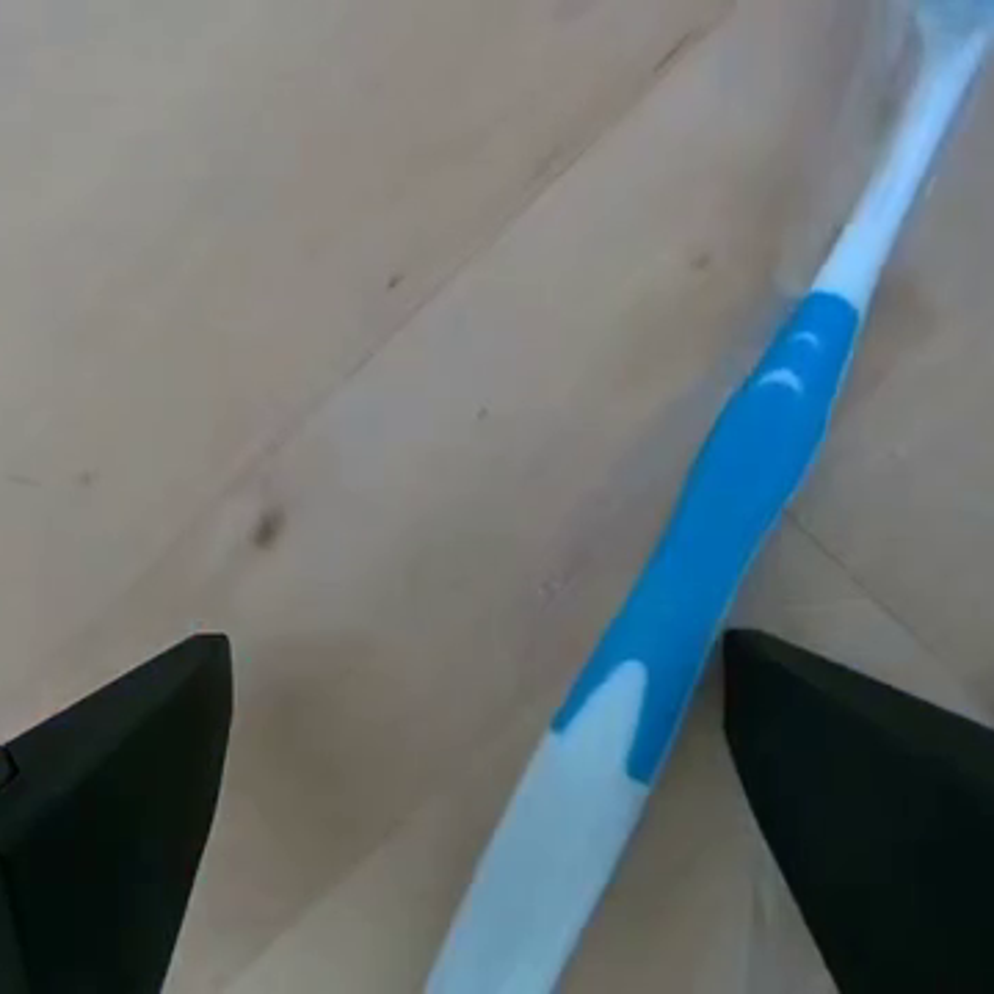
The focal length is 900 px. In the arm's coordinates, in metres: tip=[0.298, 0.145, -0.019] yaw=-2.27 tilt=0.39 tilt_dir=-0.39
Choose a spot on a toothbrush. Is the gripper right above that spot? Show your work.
Toothbrush: at (578, 802)
Spot straight below the gripper: (473, 662)
Error right in the picture ≈ 0.012 m
Error up in the picture ≈ -0.014 m
Picture right, in the arm's axes = (cos(yaw), sin(yaw)) = (cos(-2.27), sin(-2.27)) = (-0.644, -0.765)
Picture up, in the arm's axes = (-sin(yaw), cos(yaw)) = (0.765, -0.644)
Move = error right · picture right + error up · picture up = 0.012 · (-0.644, -0.765) + (-0.014) · (0.765, -0.644) = (-0.018, 0.000) m
New position = tip + move = (0.298, 0.145) + (-0.018, 0.000) = (0.280, 0.145) m
Length of the move = √((-0.018)² + 0.000²) = 0.018 m
Lined up (within 0.02 m)? 0.018 < 0.02, so yes
